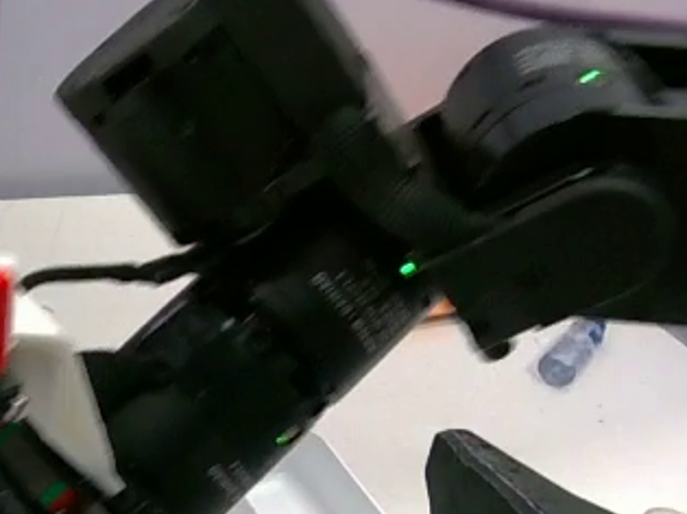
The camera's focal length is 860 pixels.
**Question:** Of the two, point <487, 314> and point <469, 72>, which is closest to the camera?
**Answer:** point <487, 314>

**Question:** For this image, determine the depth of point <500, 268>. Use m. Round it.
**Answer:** 0.21m

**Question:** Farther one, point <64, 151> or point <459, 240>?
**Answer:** point <64, 151>

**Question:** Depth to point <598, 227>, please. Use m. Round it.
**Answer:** 0.21m

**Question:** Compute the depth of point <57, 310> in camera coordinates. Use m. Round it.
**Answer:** 0.65m

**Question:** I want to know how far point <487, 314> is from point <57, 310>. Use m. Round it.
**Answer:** 0.50m

